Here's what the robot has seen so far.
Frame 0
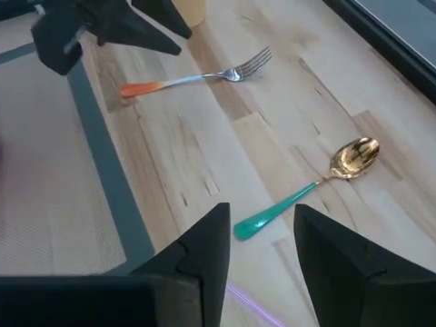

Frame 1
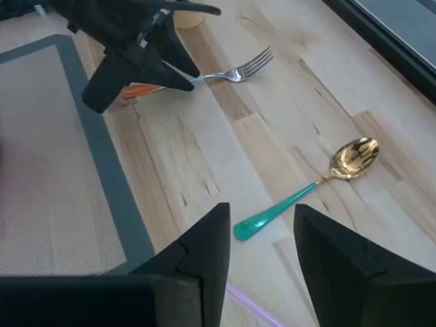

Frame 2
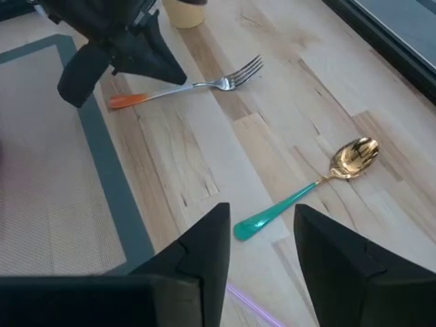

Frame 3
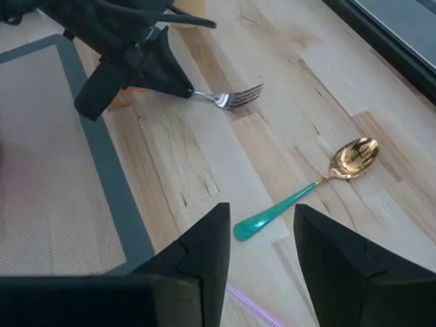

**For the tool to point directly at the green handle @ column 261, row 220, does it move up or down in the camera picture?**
I'd say down.

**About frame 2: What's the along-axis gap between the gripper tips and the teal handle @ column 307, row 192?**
16.8 cm ahead.

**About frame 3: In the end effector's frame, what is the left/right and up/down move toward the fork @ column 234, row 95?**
1.3 cm to the left and 0.8 cm up to line up with the fork @ column 234, row 95.

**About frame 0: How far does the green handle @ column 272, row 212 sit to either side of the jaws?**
2.6 cm to the right, roughly.

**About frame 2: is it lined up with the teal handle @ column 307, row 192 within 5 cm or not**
Nope.

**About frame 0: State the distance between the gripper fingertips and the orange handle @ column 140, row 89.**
Approximately 32.4 cm.

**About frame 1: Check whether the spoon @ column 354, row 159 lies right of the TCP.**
Yep.

